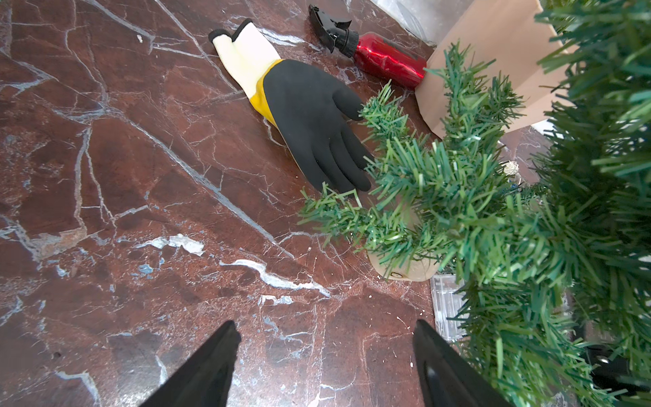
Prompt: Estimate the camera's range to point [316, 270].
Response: 26.9 cm

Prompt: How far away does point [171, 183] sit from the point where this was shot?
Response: 22.9 cm

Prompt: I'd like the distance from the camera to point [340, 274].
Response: 27.9 cm

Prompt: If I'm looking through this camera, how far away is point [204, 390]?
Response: 6.9 cm

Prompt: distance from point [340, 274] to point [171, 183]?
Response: 20.6 cm

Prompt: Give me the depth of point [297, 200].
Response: 27.8 cm

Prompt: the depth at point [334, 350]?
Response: 25.7 cm

